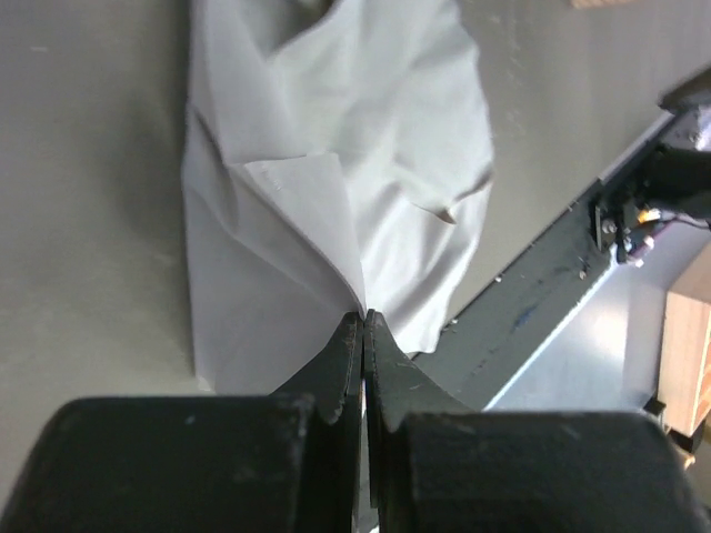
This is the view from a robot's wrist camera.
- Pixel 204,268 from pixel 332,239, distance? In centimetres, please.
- Roughly 7.2 cm.
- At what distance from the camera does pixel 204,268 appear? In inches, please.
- Roughly 7.5 in.
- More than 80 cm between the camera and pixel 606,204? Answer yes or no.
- No.
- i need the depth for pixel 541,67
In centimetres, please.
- Roughly 29.9 cm.
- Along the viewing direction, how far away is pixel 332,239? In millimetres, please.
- Roughly 150 mm.
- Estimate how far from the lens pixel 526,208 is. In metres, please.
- Roughly 0.343 m.
